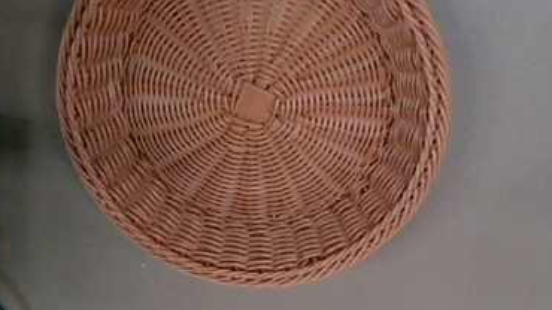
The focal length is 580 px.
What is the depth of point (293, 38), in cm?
44.1
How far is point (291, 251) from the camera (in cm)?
48.9
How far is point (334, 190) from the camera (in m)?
0.488
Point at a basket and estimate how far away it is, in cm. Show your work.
Location: (254, 70)
Endpoints: (57, 92), (448, 92)
Size in pixels = 448 − 57 = 391 px
Real size ≈ 28.6 cm
Depth = focal length × real size ÷ size in pixels = 580 × 28.6 ÷ 391 = 42.4 cm
